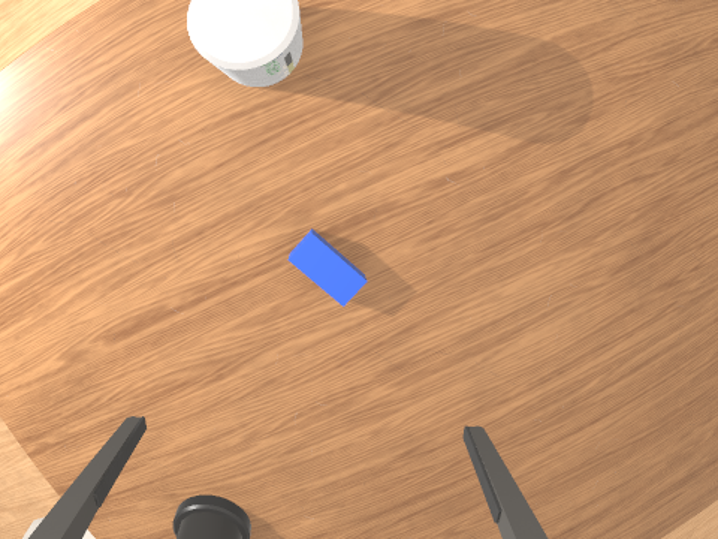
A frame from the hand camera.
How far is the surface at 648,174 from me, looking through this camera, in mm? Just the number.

445

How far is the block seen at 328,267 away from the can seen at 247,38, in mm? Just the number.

200

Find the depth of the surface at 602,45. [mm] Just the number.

408

